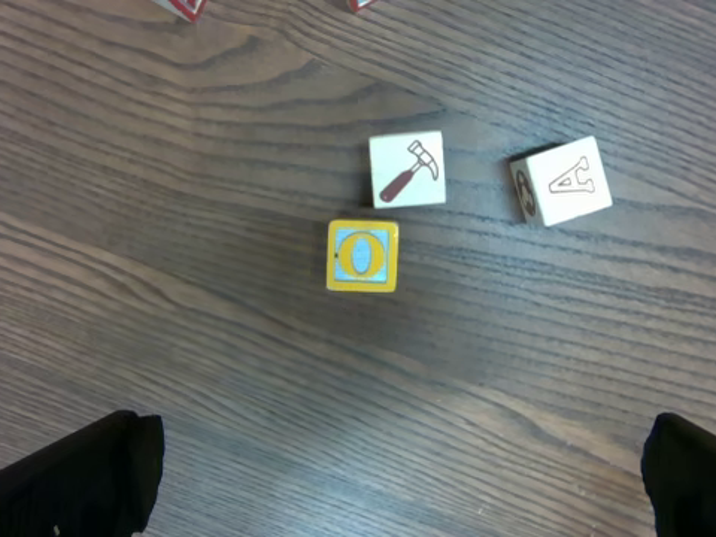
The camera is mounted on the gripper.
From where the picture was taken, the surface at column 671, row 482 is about 7.8 cm away.
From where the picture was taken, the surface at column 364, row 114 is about 22.7 cm away.
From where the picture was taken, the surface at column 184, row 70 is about 23.2 cm away.
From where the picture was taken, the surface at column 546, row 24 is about 21.5 cm away.
